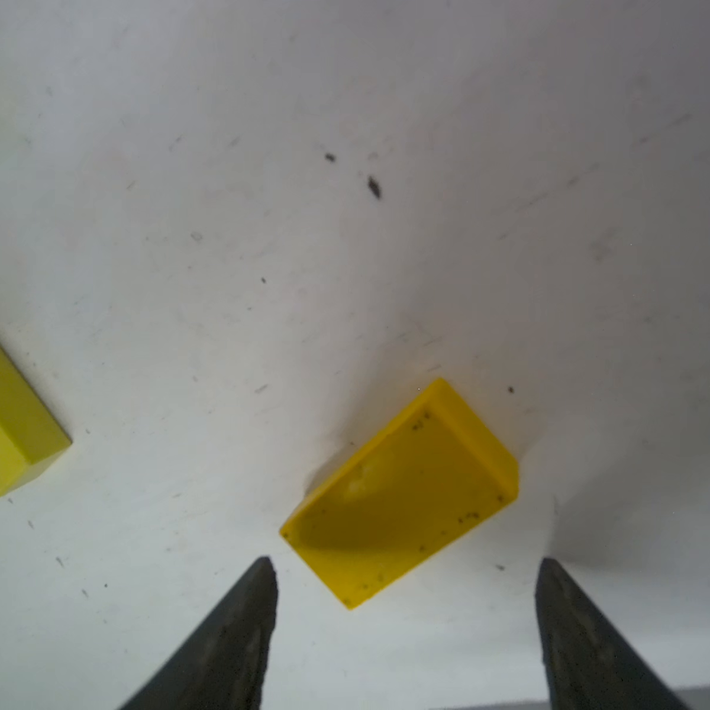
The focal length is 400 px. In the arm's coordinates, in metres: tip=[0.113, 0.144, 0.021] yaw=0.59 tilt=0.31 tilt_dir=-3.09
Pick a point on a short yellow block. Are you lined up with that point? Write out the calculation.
Short yellow block: at (404, 492)
Where the gripper would land: (403, 570)
Offset right in the picture ≈ 0.000 m
Offset up in the picture ≈ 0.020 m
Picture right, in the arm's axes = (cos(yaw), sin(yaw)) = (cos(0.59), sin(0.59)) = (0.831, 0.556)
Picture up, in the arm's axes = (-sin(yaw), cos(yaw)) = (-0.556, 0.831)
Move = offset right · picture right + offset up · picture up = 0.000 · (0.831, 0.556) + 0.020 · (-0.556, 0.831) = (-0.011, 0.017) m
Goal = tip + move = (0.113, 0.144) + (-0.011, 0.017) = (0.102, 0.161) m
Distance to move = √((-0.011)² + 0.017²) = 0.02025 m
Lined up (within 0.02 m)? 0.02025 ≥ 0.02, so no
